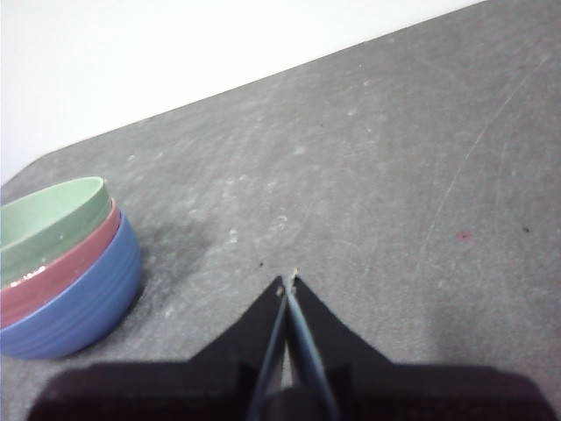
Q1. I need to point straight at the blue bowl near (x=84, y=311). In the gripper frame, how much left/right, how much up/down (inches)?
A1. Left: 5.8in; down: 4.0in.

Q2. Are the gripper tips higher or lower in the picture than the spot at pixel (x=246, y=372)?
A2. Higher.

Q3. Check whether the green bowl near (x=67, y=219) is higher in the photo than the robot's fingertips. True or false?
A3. True.

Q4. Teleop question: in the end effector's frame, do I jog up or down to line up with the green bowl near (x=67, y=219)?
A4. Down.

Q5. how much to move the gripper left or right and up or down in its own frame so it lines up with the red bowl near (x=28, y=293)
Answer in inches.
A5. Left: 6.8in; down: 3.0in.

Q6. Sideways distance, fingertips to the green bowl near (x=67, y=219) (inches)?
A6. Left: 6.0in.

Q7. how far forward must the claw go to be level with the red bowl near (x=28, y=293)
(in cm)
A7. 11.1cm.

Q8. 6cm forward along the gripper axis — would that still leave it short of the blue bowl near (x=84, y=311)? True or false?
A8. True.

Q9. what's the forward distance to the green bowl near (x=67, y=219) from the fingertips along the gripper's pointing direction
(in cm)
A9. 13.9cm.

